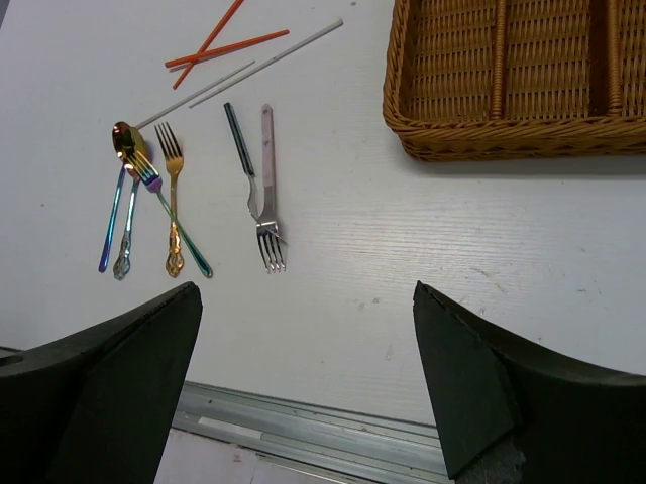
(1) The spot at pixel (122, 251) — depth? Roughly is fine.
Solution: roughly 51cm
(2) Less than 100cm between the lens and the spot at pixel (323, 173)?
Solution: yes
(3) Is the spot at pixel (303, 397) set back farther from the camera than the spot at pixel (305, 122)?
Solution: no
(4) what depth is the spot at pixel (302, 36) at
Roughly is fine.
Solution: roughly 51cm
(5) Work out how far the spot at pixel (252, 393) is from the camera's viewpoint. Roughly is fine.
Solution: roughly 41cm
